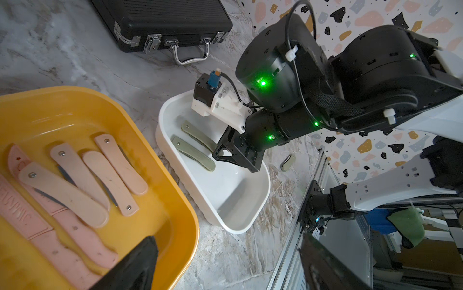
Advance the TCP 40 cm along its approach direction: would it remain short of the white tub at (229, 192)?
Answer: No.
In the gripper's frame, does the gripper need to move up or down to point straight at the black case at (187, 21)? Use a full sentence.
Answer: In the tool frame, pointing straight at the black case at (187, 21) requires the gripper to move up.
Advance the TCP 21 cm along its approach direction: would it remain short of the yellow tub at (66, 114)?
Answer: No.
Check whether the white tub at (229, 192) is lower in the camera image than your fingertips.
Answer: No.
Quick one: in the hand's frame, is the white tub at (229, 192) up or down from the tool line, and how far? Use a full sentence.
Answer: The gripper's vertical error to the white tub at (229, 192), expressed in its own frame, is 5.8 in down.
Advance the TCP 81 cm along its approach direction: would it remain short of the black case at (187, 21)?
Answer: No.
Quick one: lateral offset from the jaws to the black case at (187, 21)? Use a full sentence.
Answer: The left/right displacement of the black case at (187, 21) relative to the tool tip is 3.3 in to the left.
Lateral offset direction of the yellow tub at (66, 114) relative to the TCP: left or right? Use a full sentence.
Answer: Relative to my fingers, the yellow tub at (66, 114) is on my left.
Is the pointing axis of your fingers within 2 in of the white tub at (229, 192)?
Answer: No.
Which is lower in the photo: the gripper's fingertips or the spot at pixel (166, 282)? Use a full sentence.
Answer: In the photo, the spot at pixel (166, 282) appears lower than the gripper's fingertips.
